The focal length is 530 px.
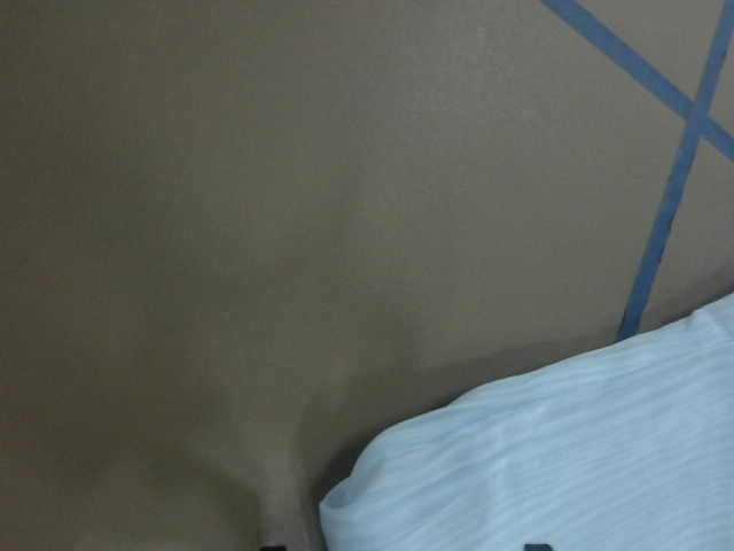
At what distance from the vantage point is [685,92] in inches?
8.55

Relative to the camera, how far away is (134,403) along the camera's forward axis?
0.454ft

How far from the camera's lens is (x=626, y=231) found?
0.203 metres

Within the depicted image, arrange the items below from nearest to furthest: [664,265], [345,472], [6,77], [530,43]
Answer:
[6,77], [345,472], [530,43], [664,265]

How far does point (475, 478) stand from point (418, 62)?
131mm

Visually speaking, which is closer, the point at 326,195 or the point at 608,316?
the point at 326,195

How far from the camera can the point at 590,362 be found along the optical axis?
18.9cm

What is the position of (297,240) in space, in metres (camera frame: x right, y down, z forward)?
(-0.020, -0.011, 0.154)

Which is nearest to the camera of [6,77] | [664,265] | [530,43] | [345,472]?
[6,77]

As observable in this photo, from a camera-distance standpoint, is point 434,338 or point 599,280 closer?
point 434,338

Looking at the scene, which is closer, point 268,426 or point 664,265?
point 268,426

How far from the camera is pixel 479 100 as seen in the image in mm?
177

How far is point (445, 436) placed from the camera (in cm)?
16.4

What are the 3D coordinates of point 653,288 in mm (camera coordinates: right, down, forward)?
(112, 4, 209)

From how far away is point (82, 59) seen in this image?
5.28 inches

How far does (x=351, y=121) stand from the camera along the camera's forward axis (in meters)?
0.161

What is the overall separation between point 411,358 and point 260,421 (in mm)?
49

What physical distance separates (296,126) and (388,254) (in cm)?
4.6

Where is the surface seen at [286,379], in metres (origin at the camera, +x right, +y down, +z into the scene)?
(-0.023, 0.029, 0.152)

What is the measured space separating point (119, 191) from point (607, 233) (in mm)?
165

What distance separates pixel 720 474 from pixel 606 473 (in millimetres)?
65

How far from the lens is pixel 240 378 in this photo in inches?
5.82

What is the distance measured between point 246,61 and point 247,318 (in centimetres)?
7.2
